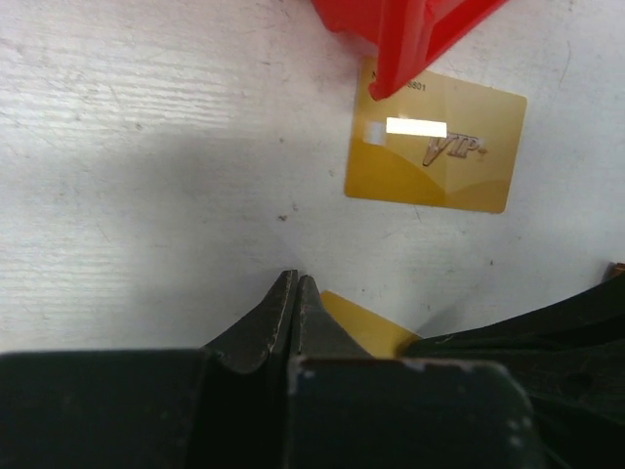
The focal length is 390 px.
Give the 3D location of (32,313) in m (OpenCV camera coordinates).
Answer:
(-0.091, 0.024, 0.124)

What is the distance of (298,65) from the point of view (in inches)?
5.37

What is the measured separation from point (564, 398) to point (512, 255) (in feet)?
0.320

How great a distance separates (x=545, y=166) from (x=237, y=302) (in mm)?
159

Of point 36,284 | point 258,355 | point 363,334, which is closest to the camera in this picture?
point 258,355

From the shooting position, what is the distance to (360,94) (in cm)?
14.6

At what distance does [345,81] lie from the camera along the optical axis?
0.470 ft

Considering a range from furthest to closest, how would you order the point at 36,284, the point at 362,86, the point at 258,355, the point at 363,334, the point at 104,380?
the point at 363,334, the point at 362,86, the point at 36,284, the point at 258,355, the point at 104,380

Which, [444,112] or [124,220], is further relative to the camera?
[444,112]

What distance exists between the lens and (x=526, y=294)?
200 mm

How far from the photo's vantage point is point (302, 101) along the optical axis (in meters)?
0.139

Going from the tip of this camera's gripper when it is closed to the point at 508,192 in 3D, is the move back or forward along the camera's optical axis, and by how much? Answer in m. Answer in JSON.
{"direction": "forward", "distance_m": 0.031}

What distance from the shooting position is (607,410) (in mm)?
93

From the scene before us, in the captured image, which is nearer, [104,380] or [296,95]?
[104,380]

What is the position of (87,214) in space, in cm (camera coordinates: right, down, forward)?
(-7.2, -0.8, 12.4)

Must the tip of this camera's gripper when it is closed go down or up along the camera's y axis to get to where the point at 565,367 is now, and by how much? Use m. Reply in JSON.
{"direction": "down", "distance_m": 0.020}

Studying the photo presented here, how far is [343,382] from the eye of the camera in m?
0.032

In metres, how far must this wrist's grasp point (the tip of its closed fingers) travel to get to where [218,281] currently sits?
0.030

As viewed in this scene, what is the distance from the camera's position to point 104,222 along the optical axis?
0.413 ft

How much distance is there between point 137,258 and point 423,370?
0.121 meters

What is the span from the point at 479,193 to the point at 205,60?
128 millimetres

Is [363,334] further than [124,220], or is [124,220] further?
[363,334]

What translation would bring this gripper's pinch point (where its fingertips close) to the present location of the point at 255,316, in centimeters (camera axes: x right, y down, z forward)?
(-0.9, 0.3, -5.0)

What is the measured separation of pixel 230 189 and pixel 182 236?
2.4 cm

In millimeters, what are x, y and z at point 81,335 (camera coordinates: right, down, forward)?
(-79, 33, 131)

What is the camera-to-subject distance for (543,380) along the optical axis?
0.113 metres

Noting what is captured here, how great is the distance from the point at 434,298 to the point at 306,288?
0.269ft
